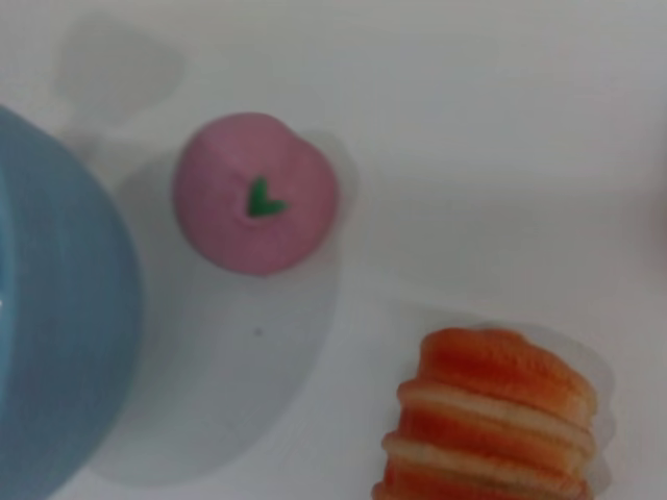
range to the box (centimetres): not in this picture
pixel of the pink fruit: (255, 194)
